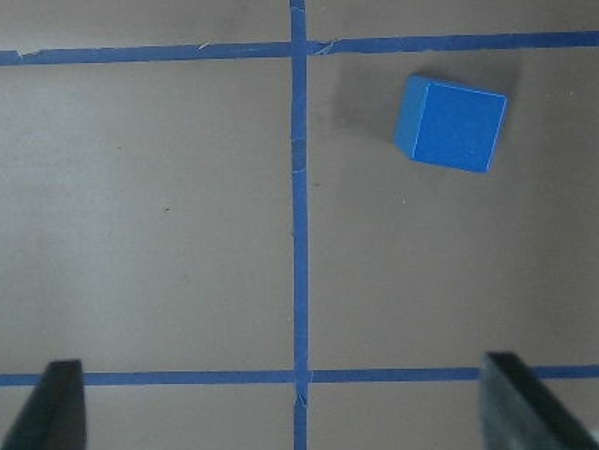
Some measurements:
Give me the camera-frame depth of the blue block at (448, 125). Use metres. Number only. 0.39
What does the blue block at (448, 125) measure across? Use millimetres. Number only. 61
